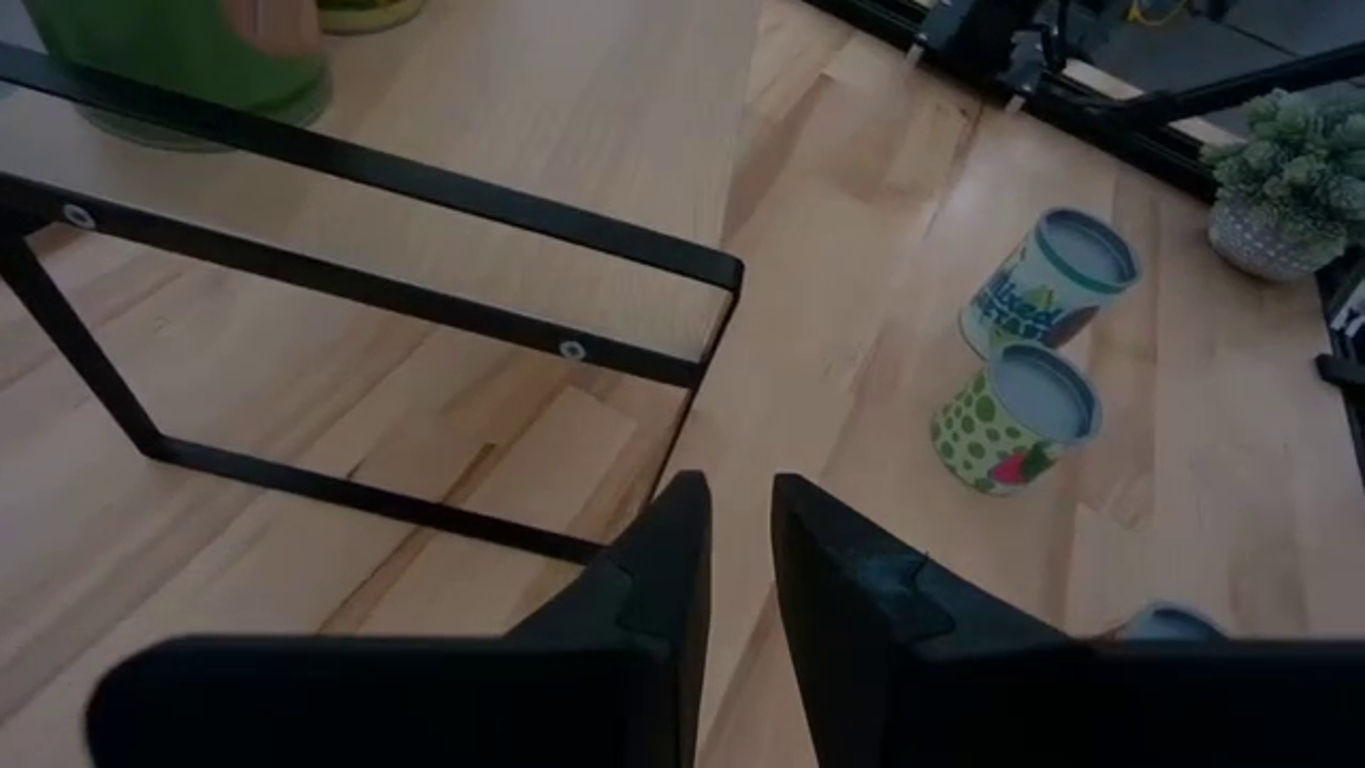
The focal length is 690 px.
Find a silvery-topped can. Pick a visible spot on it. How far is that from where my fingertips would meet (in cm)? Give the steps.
Where the fingertips would meet: pixel (750, 511), depth ≈ 11.0 cm
Silvery-topped can: pixel (1069, 269), depth ≈ 38.0 cm
Forward = object depth - fingertip depth = 38.0 - 11.0 = 27.0 cm
Right of the fingertips ≈ 20.2 cm
Down from the fingertips ≈ -8.6 cm
Total distance = √(forward² + right² + down²) = √(27.0² + 20.2² + (-8.6)²) = 34.8 cm
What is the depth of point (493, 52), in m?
0.250
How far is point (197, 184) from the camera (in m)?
0.183
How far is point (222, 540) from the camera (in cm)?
27.4
